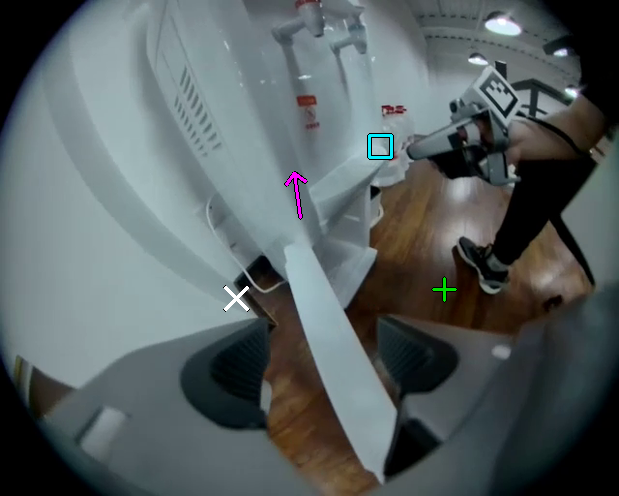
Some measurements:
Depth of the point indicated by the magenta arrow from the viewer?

5.1 in.

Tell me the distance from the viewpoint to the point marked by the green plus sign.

16.4 in.

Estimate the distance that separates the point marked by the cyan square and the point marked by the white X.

23.1 in.

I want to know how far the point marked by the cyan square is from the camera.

9.9 in.

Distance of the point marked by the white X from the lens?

17.7 in.

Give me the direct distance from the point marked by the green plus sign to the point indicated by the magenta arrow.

24.7 in.

